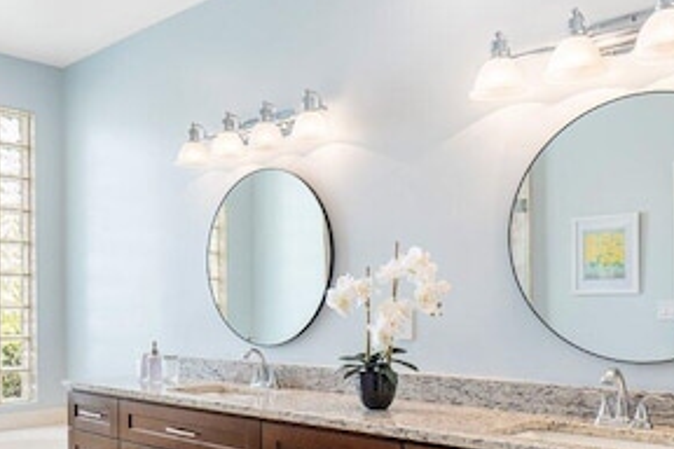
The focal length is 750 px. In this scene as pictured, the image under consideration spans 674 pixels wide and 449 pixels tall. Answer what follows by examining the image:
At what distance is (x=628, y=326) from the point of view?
2.36 m

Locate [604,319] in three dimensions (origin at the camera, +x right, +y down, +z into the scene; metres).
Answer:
(0.83, 0.31, 2.41)

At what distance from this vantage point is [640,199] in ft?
7.89

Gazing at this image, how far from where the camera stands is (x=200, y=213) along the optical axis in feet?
12.5

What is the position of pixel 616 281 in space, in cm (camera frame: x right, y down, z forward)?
(86, 19, 241)

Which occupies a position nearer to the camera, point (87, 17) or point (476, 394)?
point (476, 394)

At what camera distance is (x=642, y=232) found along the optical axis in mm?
2383

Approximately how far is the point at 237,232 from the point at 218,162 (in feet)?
1.20

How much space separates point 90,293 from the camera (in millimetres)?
4414

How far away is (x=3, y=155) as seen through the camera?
176 inches

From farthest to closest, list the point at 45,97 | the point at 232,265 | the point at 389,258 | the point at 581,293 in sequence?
the point at 45,97
the point at 232,265
the point at 389,258
the point at 581,293

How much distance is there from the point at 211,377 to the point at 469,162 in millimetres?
1668

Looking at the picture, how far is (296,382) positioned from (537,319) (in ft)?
3.74

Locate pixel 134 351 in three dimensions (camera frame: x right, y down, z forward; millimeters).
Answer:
(-1133, 713, 4068)

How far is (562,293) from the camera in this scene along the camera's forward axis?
2502 millimetres

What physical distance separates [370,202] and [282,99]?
695 millimetres

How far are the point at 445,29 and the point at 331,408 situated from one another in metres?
1.44

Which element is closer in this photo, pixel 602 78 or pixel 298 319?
pixel 602 78

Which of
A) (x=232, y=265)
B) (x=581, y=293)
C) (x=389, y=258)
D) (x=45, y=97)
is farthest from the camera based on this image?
(x=45, y=97)

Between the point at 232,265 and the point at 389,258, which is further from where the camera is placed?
the point at 232,265

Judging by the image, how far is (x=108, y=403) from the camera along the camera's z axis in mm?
3227

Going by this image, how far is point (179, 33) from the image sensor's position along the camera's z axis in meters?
3.96

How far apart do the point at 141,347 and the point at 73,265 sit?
2.87ft
